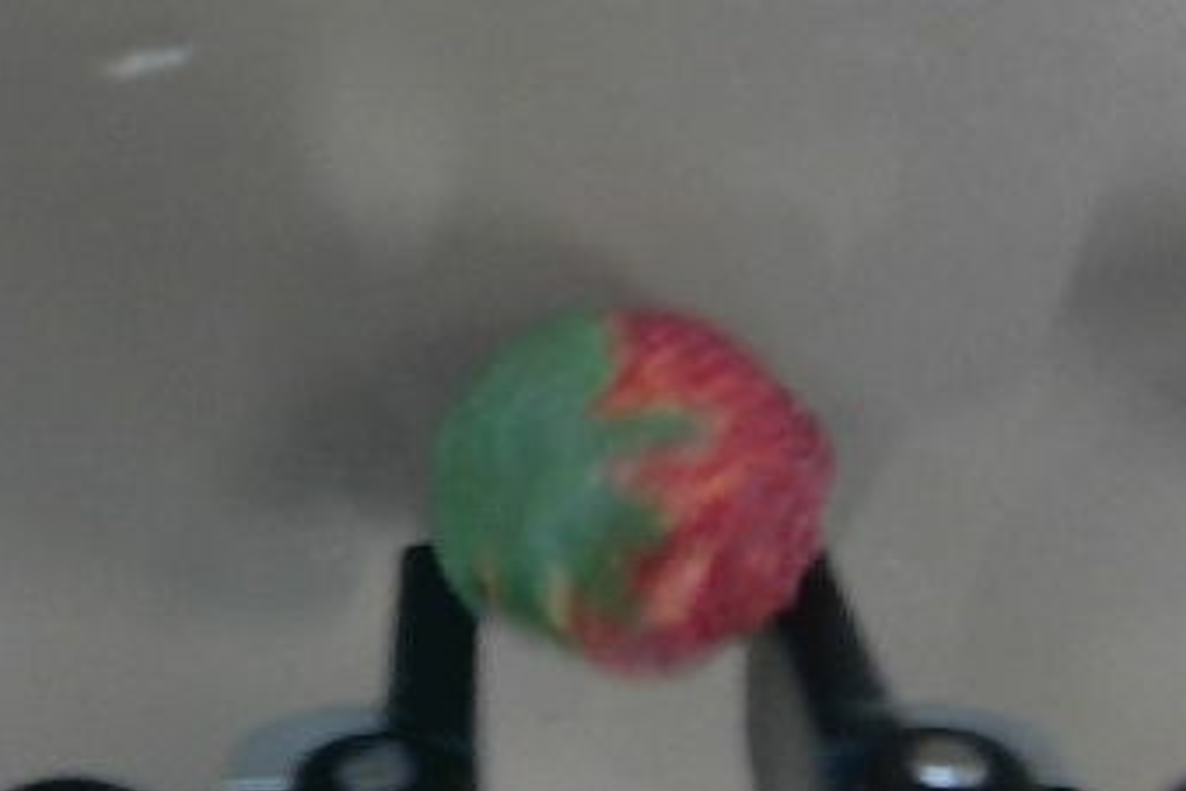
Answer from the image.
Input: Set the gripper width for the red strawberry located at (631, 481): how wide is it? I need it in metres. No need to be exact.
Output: About 0.03 metres
